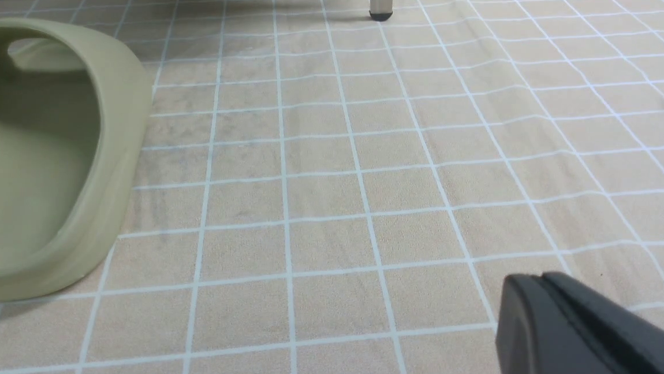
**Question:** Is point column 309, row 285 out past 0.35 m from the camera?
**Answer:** No.

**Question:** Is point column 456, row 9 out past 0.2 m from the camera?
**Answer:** Yes.

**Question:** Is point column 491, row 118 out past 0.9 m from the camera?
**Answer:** No.

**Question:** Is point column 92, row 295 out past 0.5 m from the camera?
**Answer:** No.

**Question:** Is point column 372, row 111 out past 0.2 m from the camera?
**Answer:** Yes.

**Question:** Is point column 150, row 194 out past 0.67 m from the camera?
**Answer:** No.

